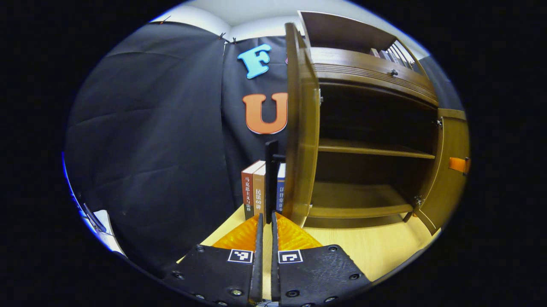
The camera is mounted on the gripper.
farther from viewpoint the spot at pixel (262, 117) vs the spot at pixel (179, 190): spot at pixel (262, 117)
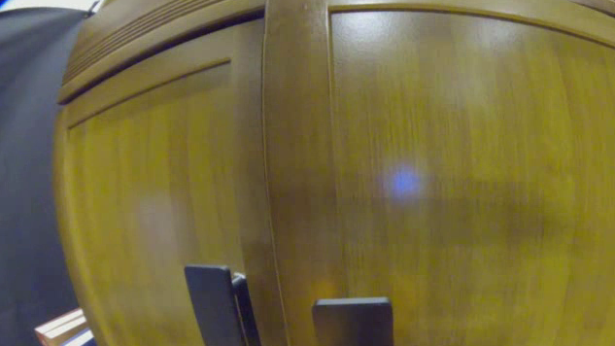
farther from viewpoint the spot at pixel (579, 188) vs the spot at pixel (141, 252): spot at pixel (141, 252)
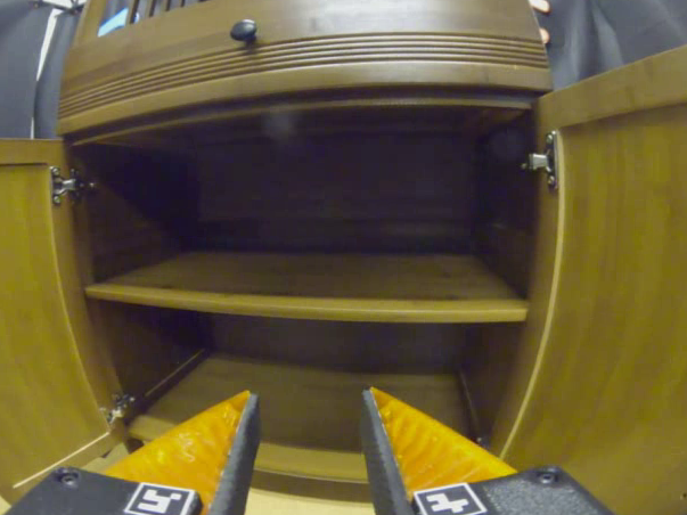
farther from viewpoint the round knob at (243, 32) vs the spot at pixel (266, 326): spot at pixel (266, 326)
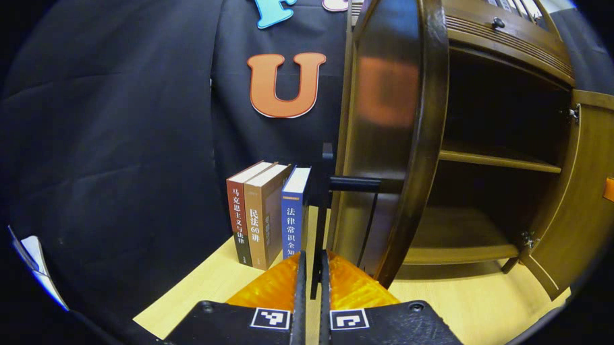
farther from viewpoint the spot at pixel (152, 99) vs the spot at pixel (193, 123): spot at pixel (193, 123)
